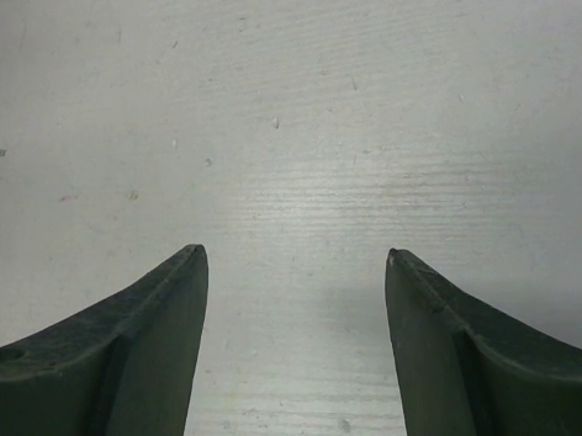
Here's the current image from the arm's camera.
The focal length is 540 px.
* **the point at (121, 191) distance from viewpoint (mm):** 269
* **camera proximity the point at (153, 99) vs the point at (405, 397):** point at (405, 397)
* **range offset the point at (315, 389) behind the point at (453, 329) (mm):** 137
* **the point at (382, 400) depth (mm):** 215
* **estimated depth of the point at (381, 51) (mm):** 226
